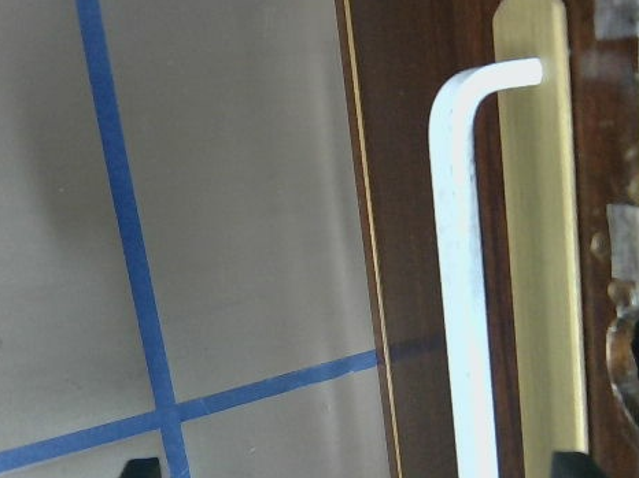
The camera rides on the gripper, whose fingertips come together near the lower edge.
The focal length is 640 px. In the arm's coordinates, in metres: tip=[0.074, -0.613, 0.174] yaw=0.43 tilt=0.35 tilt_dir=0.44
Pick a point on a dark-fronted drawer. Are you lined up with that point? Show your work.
Dark-fronted drawer: pixel (409, 184)
Spot straight below the gripper: (212, 320)
Offset right in the image ≈ 0.081 m
Offset up in the image ≈ 0.069 m
Image right, in the arm's axes = (cos(yaw), sin(yaw)) = (cos(0.43), sin(0.43)) = (0.909, 0.417)
Image up, in the arm's axes = (-sin(yaw), cos(yaw)) = (-0.417, 0.909)
Move = offset right · image right + offset up · image up = 0.081 · (0.909, 0.417) + 0.069 · (-0.417, 0.909) = (0.045, 0.096) m
Target = tip + move = (0.074, -0.613) + (0.045, 0.096) = (0.119, -0.517) m
Length of the move = √(0.045² + 0.096²) = 0.106 m
Lined up (within 0.02 m)? 0.106 ≥ 0.02, so no
